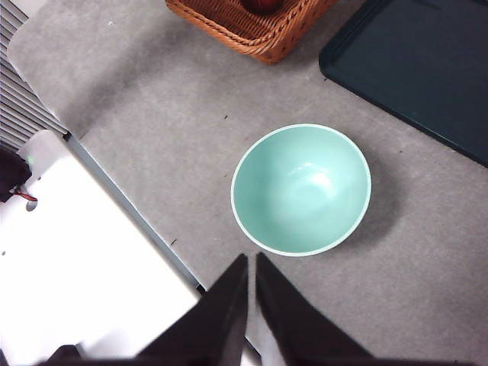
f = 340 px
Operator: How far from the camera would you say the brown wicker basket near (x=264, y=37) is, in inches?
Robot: around 13.9 in
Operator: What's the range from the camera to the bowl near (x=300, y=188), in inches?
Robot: around 13.8 in
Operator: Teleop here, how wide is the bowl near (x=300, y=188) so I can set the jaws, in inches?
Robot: around 4.9 in
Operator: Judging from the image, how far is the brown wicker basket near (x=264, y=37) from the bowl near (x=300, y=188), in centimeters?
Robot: around 15.9 cm
